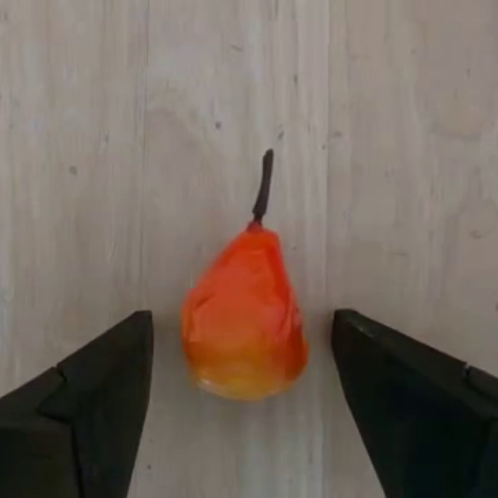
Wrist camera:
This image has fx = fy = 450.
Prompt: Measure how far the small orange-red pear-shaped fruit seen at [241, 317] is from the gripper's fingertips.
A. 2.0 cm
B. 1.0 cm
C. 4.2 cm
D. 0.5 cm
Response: A.

